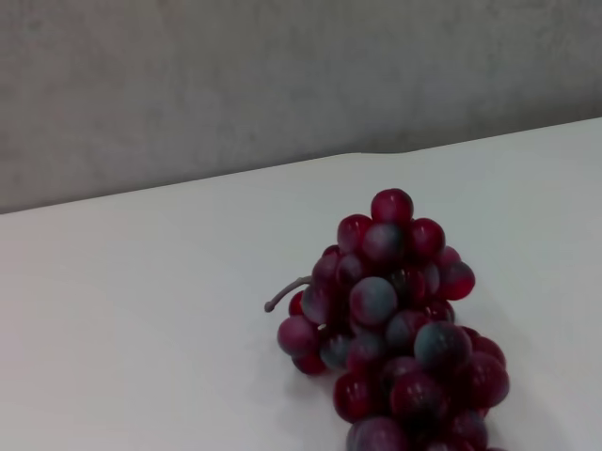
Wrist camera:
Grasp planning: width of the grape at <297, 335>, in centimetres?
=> 1.7 cm
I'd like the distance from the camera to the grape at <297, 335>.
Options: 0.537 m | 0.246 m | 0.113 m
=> 0.246 m
